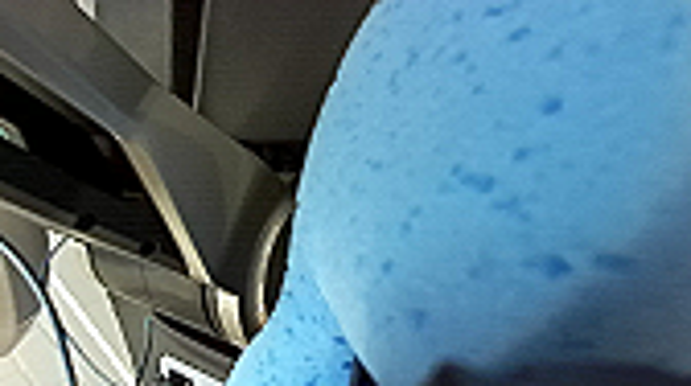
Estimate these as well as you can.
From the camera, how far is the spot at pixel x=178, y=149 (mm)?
178 mm
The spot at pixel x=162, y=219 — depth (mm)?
183 mm
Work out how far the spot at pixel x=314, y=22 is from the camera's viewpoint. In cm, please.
31.0 cm
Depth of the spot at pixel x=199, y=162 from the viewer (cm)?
18.7 cm
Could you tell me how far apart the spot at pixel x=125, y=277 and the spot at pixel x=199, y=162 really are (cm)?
13.2 cm
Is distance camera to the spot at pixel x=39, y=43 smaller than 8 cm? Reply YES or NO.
NO
